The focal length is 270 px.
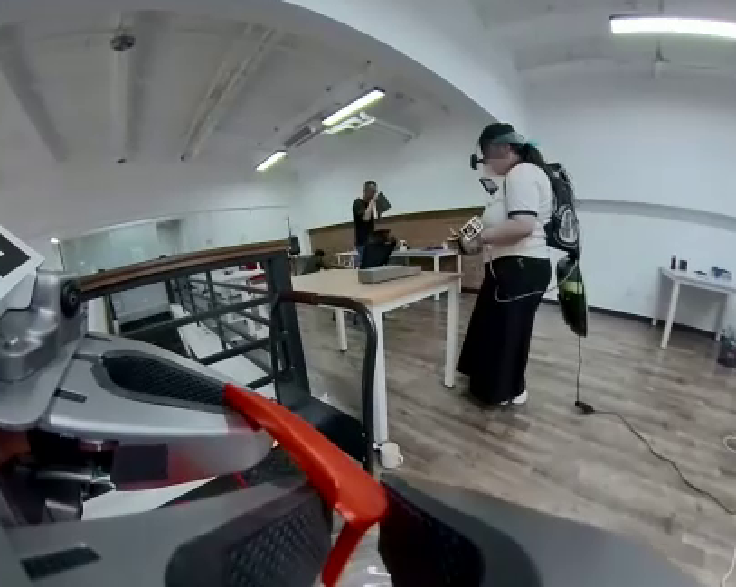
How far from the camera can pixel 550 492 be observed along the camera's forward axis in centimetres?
82.1

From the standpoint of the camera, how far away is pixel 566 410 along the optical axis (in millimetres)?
1329

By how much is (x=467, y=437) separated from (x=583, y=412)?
30.70 inches

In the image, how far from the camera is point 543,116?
311.4cm

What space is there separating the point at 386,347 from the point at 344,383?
2.389ft

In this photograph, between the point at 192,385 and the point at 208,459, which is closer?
the point at 208,459

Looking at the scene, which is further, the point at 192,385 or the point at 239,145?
the point at 239,145

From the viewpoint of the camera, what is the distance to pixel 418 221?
4990mm

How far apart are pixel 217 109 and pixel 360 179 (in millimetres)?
3002

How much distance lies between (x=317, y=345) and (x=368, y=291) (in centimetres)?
162.7

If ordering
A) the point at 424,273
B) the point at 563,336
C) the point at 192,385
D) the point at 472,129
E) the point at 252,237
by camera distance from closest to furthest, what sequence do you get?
the point at 192,385, the point at 424,273, the point at 563,336, the point at 472,129, the point at 252,237

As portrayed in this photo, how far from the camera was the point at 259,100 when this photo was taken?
3823mm

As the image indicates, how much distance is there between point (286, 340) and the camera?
120.9 centimetres

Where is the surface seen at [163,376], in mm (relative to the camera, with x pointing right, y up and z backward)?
(-116, -43, -126)

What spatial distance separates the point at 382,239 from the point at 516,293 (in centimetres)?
196.4

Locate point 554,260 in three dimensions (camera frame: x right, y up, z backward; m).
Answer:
(2.605, 0.532, -3.505)

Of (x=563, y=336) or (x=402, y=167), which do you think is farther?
(x=402, y=167)

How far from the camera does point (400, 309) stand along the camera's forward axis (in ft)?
12.501

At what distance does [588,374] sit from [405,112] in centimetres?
477.8

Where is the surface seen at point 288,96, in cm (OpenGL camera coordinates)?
(-119.2, 314.9, -387.8)

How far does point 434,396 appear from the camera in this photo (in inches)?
64.21

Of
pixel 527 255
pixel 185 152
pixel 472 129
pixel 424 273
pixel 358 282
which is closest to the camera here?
pixel 527 255

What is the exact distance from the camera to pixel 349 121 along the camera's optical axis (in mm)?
3871
